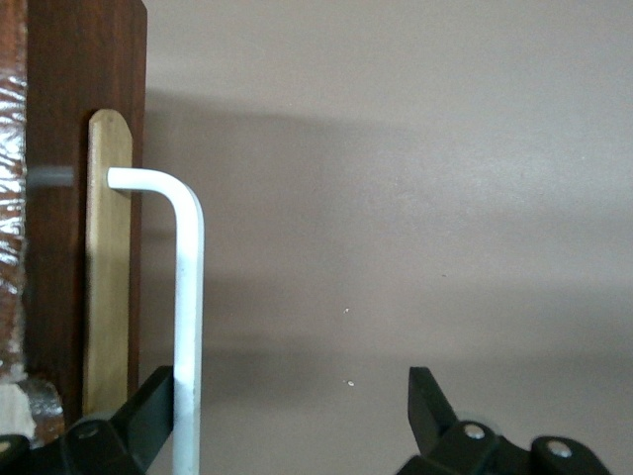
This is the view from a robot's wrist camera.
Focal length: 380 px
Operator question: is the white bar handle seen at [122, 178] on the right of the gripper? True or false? False.
